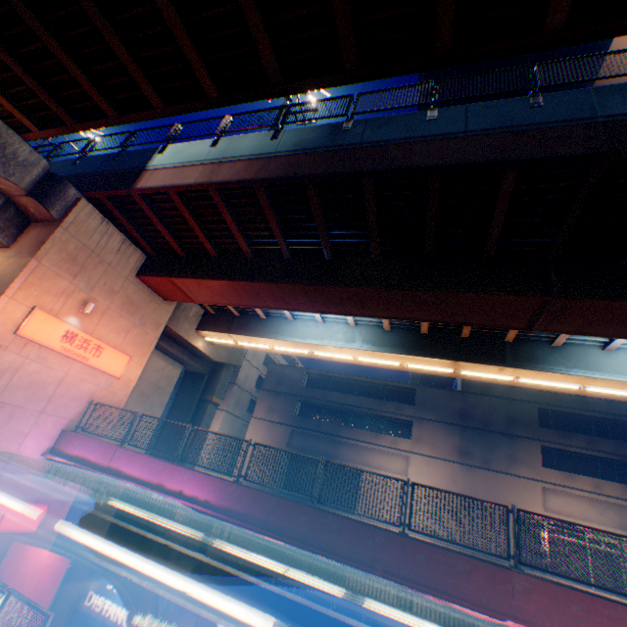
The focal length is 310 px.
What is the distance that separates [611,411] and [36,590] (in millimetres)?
35175

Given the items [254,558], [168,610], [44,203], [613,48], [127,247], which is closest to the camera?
[254,558]

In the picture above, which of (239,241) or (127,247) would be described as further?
(127,247)

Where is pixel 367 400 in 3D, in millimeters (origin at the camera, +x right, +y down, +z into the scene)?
(5225, 8331, 30125)

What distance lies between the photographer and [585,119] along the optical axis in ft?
24.3

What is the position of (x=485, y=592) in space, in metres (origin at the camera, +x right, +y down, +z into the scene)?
(3.75, 6.08, 6.84)

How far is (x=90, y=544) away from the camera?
2.52 m

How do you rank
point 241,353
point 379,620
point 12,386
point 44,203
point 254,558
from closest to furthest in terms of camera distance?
point 379,620 < point 254,558 < point 12,386 < point 44,203 < point 241,353

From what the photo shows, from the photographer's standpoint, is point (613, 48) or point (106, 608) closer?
point (106, 608)

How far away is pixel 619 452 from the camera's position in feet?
76.5

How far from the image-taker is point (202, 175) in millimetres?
10766

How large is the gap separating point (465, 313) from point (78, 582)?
14419 millimetres

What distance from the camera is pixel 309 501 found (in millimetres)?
26969

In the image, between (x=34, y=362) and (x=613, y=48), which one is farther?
(x=613, y=48)

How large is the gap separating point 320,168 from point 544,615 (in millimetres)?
11749

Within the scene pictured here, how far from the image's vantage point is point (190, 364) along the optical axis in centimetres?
2123

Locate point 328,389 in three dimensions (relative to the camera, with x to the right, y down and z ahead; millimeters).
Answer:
(1548, 7739, 31953)

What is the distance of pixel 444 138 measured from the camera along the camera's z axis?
8.41 metres

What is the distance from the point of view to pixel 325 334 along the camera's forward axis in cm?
1655

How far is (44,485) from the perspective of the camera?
125 inches

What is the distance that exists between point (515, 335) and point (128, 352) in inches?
691

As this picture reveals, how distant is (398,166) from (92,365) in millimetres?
13615

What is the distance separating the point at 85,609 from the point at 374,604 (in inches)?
372
